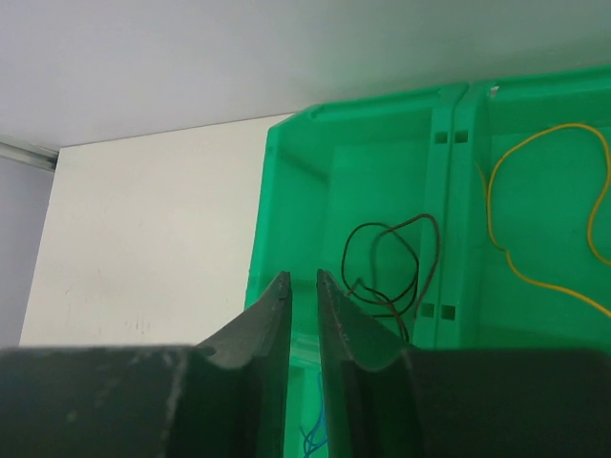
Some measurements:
Subtracting the depth of the spot at pixel <382, 349> from that of the spot at pixel <346, 195> gives 22.7 cm.
For the spot at pixel <531, 32> versus the spot at pixel <55, 245>, closer to the camera is the spot at pixel <531, 32>.
Comparing the spot at pixel <366, 175> and the spot at pixel <501, 60>, the smaller distance from the camera belongs to the spot at pixel <501, 60>.
In camera coordinates, the spot at pixel <84, 342> has a depth of 46.0 cm.
